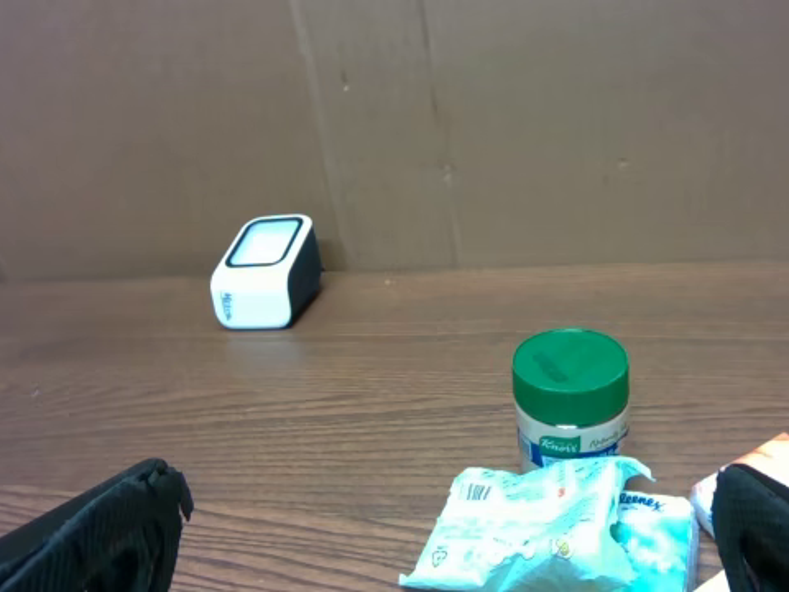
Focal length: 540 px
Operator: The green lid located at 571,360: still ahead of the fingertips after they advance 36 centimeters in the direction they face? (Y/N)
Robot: N
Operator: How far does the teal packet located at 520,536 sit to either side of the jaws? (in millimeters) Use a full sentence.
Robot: With respect to the gripper tips, the lateral displacement of the teal packet located at 520,536 is 29 millimeters to the right.
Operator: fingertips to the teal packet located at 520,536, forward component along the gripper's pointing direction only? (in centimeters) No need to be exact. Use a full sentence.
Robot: The teal packet located at 520,536 lies ahead of the gripper tips, along the gripper axis, by 11 centimeters.
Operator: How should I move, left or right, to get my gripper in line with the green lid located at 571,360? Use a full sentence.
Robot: In this image, the green lid located at 571,360 sits on the gripper's right.
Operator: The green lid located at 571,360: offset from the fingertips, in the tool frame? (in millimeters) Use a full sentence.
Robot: Go 62 millimeters to the right, 88 millimeters down and 186 millimeters forward.
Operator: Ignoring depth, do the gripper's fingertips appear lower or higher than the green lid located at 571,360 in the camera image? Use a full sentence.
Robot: In the camera image, the gripper's fingertips appear lower than the green lid located at 571,360.
